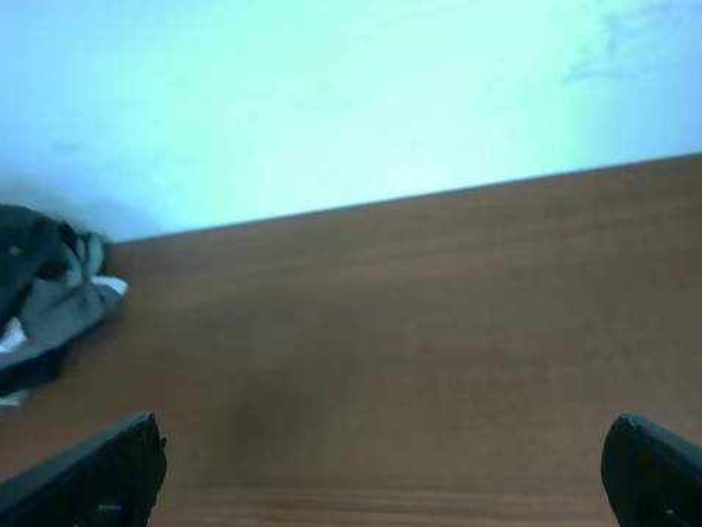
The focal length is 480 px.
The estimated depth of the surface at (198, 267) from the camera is 68.8 centimeters.
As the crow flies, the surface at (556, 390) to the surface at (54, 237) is 63.4 centimeters.
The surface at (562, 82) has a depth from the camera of 50.9 centimeters.
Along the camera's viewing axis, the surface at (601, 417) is 39.4 centimeters out.
